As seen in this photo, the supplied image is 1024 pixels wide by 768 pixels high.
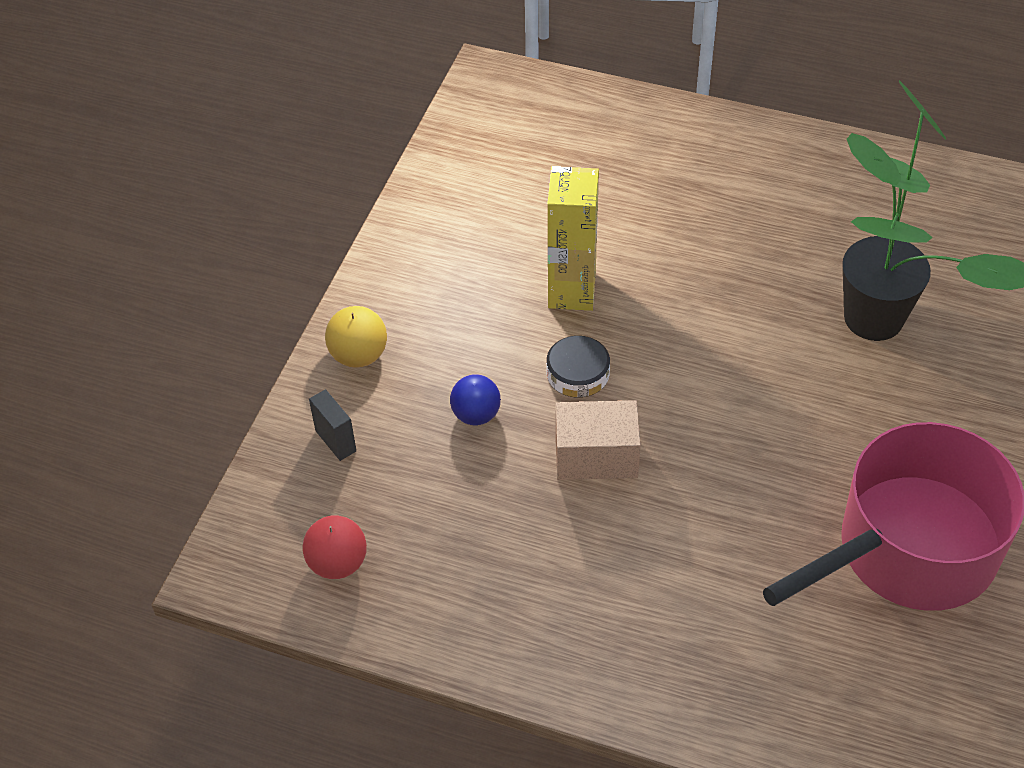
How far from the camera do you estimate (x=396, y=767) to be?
8.782 feet

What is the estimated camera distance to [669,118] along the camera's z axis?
2.399 meters

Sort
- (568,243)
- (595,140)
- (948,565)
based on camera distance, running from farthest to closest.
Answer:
(595,140) > (568,243) > (948,565)

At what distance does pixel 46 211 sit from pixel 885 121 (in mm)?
1946

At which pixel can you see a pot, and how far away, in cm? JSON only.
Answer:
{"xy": [925, 515], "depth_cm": 194.2}

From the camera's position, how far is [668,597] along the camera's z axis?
6.178 ft

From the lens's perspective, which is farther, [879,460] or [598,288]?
[598,288]

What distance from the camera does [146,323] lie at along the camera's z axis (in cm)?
330.4

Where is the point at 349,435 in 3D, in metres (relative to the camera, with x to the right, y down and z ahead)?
(-0.209, 0.066, 1.991)

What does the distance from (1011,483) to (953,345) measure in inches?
12.09

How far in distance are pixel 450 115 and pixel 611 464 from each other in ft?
2.368

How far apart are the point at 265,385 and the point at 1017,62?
197.6 centimetres

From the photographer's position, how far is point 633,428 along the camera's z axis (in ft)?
6.393

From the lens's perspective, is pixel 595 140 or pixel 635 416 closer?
pixel 635 416

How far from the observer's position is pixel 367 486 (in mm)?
1992

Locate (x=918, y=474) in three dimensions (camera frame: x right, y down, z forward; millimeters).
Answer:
(517, 115, 1971)

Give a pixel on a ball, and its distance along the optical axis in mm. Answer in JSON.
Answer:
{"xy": [475, 399], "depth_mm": 1998}

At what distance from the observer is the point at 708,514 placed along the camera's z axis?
1.955m

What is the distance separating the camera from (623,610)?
1873 mm
